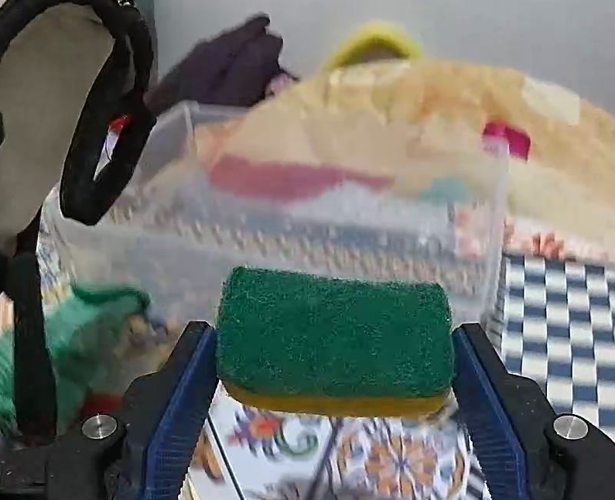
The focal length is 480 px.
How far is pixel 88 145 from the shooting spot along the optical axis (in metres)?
0.138

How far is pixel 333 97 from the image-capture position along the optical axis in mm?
854

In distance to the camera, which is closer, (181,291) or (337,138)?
(181,291)

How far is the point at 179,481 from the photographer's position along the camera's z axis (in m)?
0.083

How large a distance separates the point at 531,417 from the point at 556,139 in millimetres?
766

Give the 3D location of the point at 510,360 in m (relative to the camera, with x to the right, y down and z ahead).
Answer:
(0.113, 0.063, 0.247)

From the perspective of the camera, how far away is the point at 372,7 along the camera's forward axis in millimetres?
1448

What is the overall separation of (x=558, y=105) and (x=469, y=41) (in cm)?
79.6

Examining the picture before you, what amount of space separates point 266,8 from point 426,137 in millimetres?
1498

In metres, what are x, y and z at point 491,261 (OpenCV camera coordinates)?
(0.084, 0.006, 0.208)

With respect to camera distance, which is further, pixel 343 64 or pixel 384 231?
pixel 343 64

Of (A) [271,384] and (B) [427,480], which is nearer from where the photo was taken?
(A) [271,384]

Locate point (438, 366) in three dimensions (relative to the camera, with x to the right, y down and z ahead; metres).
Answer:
(0.032, 0.029, 0.113)

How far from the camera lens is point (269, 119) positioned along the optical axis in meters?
0.356

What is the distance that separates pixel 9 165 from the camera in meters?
0.134

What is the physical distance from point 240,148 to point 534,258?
0.242m

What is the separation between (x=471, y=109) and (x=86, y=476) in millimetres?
808

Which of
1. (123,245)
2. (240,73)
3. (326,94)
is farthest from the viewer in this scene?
(240,73)

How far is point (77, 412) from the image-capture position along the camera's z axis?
8.23 inches

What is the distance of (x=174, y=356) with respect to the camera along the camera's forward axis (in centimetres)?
10.3

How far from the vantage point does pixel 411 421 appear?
0.225 meters

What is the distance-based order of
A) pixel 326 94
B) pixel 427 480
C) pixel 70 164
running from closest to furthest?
pixel 70 164, pixel 427 480, pixel 326 94

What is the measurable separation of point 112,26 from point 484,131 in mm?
704
